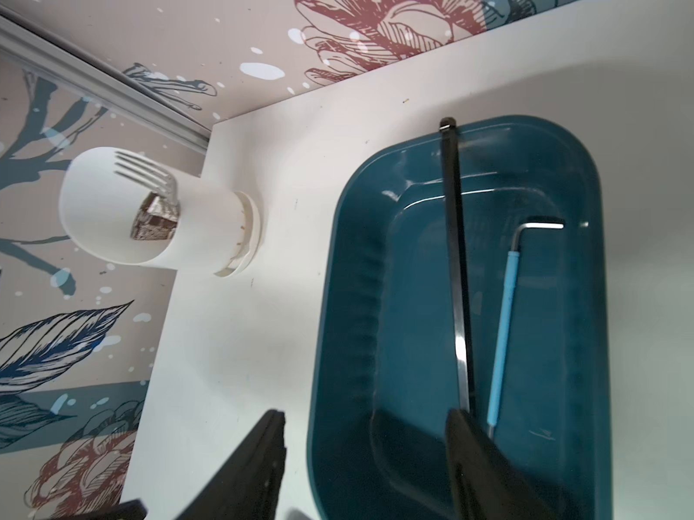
depth reading for the surface at 577,81	19.9 centimeters
lens-to-surface at 234,168 distance	47.2 centimeters
the surface at 297,43 depth estimate	32.8 centimeters
